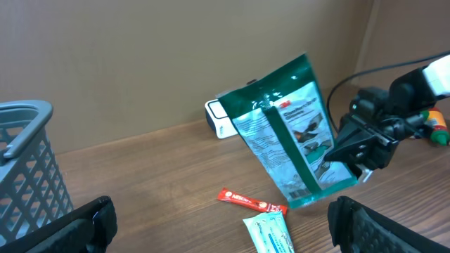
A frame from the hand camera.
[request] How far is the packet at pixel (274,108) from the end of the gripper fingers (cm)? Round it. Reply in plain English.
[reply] From the end effector fingertips to the packet at pixel (274,108) it is 22 cm.
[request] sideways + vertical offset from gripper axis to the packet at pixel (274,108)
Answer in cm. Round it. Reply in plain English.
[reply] The in-plane displacement from the gripper axis to the packet at pixel (274,108) amounts to 6 cm right and 4 cm down.
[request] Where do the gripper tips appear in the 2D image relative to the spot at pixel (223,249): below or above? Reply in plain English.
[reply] The gripper tips appear above the spot at pixel (223,249) in the 2D image.
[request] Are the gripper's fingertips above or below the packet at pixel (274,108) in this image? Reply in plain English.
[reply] In the image, the gripper's fingertips are below the packet at pixel (274,108).
